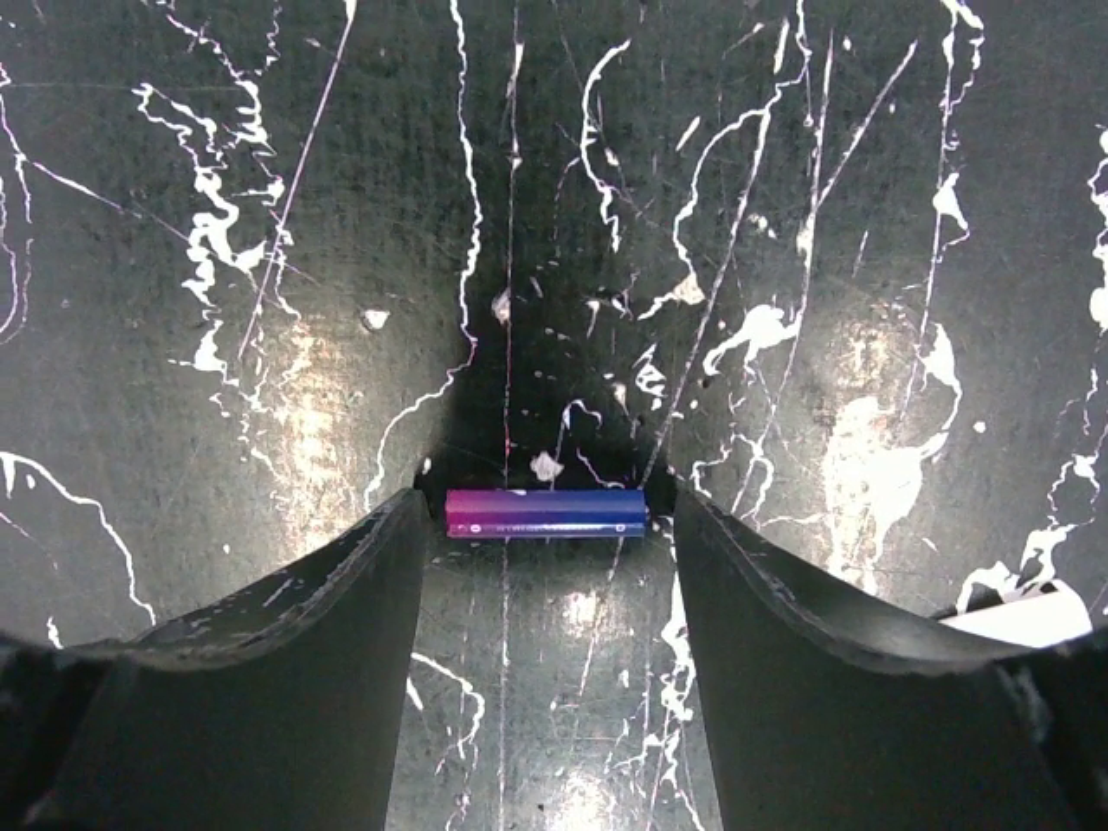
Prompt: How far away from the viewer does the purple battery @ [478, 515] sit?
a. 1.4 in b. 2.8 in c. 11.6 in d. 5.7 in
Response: d

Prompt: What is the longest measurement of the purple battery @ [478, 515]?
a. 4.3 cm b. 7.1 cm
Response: a

